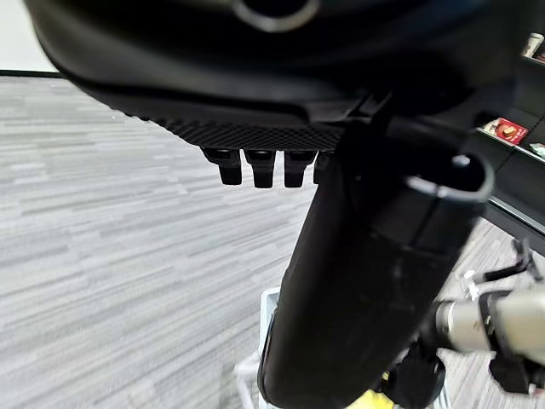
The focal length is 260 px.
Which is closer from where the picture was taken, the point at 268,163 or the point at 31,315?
the point at 268,163

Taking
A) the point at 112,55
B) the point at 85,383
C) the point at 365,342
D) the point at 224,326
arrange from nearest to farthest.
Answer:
the point at 112,55 → the point at 365,342 → the point at 85,383 → the point at 224,326

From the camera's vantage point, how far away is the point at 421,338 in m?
0.357

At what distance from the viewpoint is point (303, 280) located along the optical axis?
0.067 metres

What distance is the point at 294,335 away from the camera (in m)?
0.075

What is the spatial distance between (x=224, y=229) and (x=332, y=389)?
110.6cm

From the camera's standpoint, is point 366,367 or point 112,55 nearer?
point 112,55

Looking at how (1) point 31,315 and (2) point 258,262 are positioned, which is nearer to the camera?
(1) point 31,315

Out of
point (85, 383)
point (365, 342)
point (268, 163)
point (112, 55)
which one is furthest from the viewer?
point (85, 383)

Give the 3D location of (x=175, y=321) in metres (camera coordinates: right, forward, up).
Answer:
(-0.346, 0.810, -0.335)

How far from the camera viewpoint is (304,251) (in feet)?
0.220

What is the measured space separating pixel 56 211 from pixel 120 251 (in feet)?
1.050

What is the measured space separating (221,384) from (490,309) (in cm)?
70.2

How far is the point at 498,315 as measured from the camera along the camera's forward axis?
292mm

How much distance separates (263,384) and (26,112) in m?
2.044

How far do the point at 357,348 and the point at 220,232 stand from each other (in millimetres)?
1103

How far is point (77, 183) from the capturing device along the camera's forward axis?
3.673ft

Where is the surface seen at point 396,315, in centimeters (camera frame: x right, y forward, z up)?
(2.6, 6.3, -2.4)

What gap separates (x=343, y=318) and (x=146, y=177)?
4.651ft

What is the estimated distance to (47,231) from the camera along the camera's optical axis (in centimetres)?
91.3

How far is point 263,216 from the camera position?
4.244 ft

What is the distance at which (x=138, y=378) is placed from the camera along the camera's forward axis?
0.685 metres

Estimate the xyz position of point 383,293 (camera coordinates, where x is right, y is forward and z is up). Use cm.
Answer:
(2.2, 6.0, -1.8)
